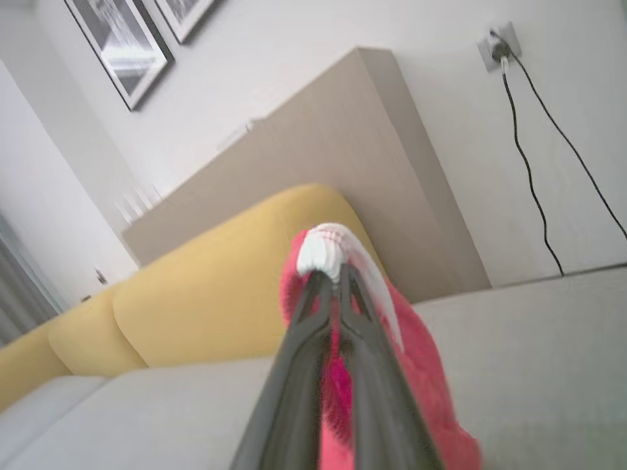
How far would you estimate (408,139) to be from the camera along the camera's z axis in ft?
2.75

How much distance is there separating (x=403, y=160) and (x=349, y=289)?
77.5 cm

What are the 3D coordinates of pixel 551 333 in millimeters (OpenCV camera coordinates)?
(296, 123, 368)

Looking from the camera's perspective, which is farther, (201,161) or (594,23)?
(201,161)

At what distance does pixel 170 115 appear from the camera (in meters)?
1.53

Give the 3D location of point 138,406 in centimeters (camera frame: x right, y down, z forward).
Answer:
(-46.7, 45.7, 84.2)

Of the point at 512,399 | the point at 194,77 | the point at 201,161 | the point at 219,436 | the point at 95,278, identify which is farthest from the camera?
the point at 95,278

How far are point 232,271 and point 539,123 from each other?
2.975ft

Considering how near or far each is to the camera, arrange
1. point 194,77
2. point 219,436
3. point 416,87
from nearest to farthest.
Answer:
point 219,436 < point 416,87 < point 194,77

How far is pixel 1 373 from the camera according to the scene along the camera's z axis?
1924 millimetres

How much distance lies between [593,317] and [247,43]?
128.5 centimetres

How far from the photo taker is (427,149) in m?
0.94

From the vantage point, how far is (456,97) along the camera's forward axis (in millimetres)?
913

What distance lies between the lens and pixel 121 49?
4.811 feet

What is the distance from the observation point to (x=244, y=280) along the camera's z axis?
0.79 meters

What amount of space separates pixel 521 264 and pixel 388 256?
0.47 metres

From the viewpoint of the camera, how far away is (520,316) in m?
0.42

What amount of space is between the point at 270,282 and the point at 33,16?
211.1 centimetres

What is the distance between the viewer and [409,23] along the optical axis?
2.966 feet

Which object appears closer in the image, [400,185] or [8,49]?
[400,185]

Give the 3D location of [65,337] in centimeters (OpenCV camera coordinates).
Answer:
(-141.4, 58.8, 183.1)

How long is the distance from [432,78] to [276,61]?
55.2 cm

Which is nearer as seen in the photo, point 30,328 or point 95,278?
point 95,278
